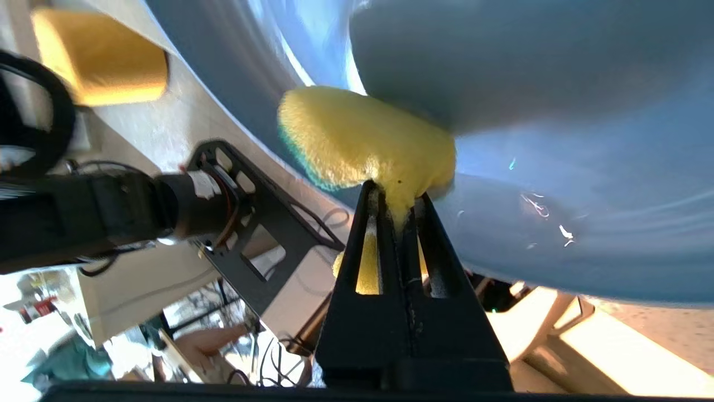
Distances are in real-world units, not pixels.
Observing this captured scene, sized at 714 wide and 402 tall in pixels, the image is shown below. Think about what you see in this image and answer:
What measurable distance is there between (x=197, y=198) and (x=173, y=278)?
4.475ft

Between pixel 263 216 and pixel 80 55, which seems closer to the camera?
pixel 263 216

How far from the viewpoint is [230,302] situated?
2246 mm

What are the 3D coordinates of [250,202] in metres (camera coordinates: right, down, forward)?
(-0.141, -0.001, 0.474)

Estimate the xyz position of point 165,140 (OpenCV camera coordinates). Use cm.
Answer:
(-118.5, -39.3, 220.7)

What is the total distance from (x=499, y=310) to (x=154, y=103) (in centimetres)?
219.5

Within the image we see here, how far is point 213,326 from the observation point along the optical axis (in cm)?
214.9

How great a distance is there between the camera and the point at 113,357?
10.915ft

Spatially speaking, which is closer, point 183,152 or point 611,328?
point 611,328

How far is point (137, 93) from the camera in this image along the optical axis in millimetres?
1930

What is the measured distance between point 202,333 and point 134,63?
1.49 m

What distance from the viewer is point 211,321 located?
2.19m

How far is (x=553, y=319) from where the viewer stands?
37.06 inches

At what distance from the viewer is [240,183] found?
1.577 feet

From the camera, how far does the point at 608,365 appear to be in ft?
3.67

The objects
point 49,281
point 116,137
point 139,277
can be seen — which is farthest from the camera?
point 116,137

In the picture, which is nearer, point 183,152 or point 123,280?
point 123,280

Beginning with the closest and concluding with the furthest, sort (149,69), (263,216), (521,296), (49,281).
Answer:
(263,216) < (521,296) < (49,281) < (149,69)

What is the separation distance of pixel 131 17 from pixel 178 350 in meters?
1.57

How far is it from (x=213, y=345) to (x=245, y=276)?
1.79m

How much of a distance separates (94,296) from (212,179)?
121.2 cm

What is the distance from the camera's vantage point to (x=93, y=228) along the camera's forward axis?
337 mm

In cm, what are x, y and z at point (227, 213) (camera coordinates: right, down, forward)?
(-16.9, 1.2, 46.6)
